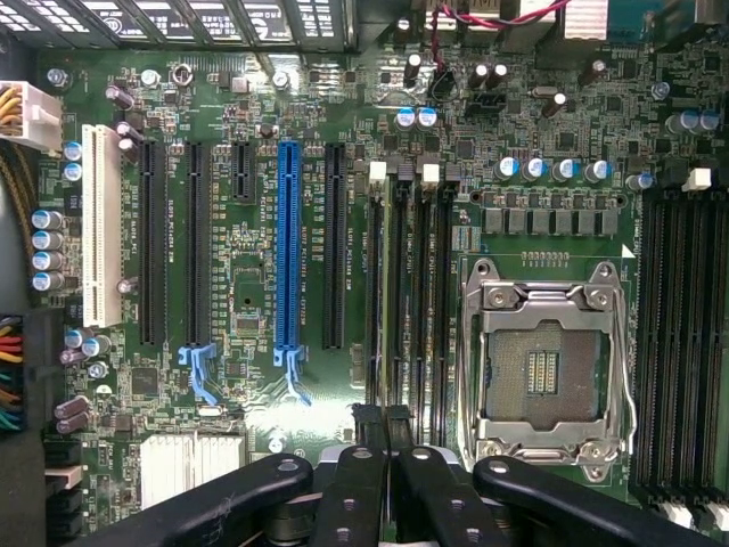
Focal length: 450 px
[INFO] distance between the CPU socket seen at 546,365 and pixel 402,455: 0.127 m.
[INFO] distance from pixel 156,392 to pixel 289,201: 0.109 m.
[INFO] viewer distance to pixel 156,392: 0.209 m.
[INFO] camera range to the CPU socket seen at 546,365: 0.206 m.
[INFO] pixel 205,321 distance from viewpoint: 0.206 m.
[INFO] distance from camera to pixel 289,201: 0.201 m.
[INFO] pixel 346,337 observed depth: 0.209 m.
